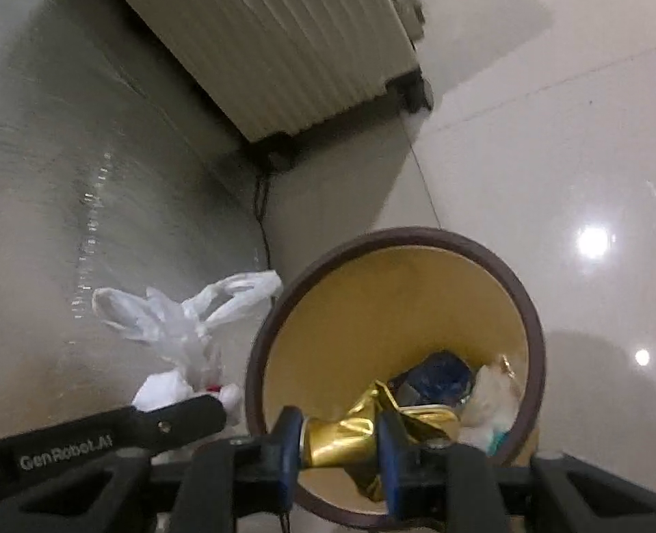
Prompt: If you stretched a string from the crumpled gold wrapper @ [343, 437] straight to the spot at pixel [402, 382], how long would it be in cm?
Response: 47.7

Prompt: Where along the depth axis is the crumpled gold wrapper @ [343, 437], counting from the camera in cm?
Response: 12.6

Prompt: Can you estimate how far the spot at pixel [559, 234] is from the spot at pixel [350, 289] in cm?
Response: 34.1

Prompt: How far is the spot at pixel [92, 354] located from the spot at pixel [325, 501] in cm?
Response: 24.1

Prompt: how far away is the spot at pixel [325, 501] from the camera in this shot
Use cm.
Response: 34.5

Prompt: Distance of the spot at pixel [315, 228] relative to the spot at pixel [33, 92] in cm?
Response: 51.7

Prompt: The spot at pixel [33, 92] vs the spot at pixel [559, 234], which is nearer the lens?
Response: spot at pixel [33, 92]

Prompt: Report the depth value at the spot at pixel [92, 354]. Use cm.
Response: 41.7

